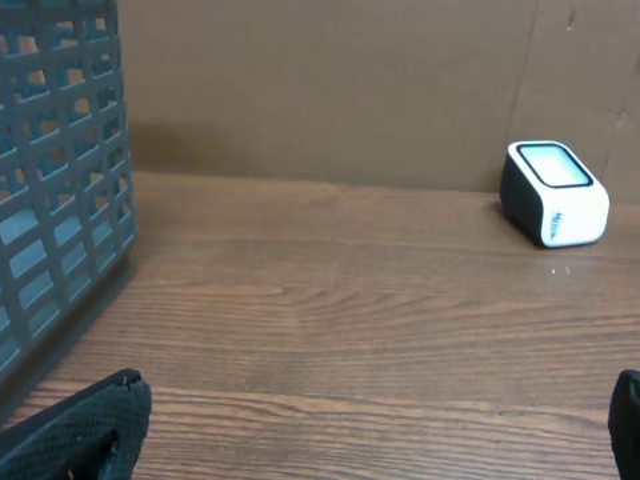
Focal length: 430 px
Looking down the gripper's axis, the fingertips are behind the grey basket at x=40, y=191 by 0.17 m.
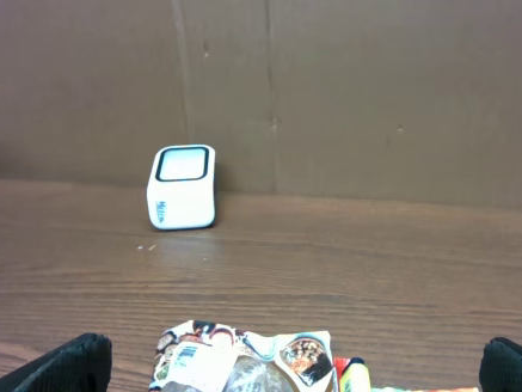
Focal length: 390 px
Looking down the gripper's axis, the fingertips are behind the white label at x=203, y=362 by 0.14 m.
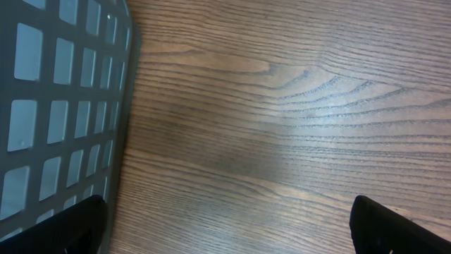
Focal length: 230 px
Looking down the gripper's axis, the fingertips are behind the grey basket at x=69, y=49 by 0.08 m.
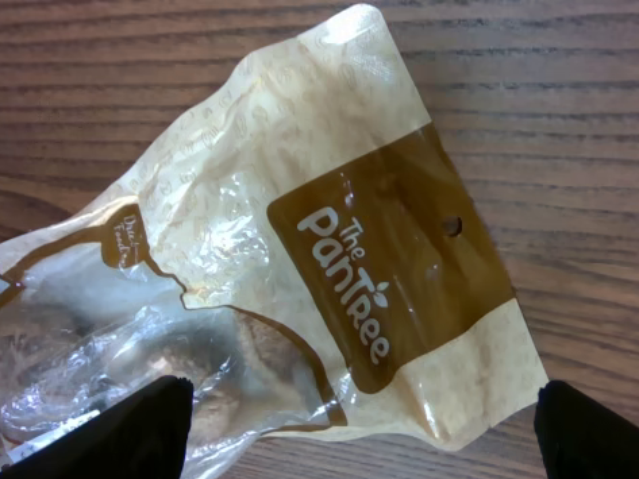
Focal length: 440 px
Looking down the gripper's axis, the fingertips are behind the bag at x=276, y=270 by 0.04 m.
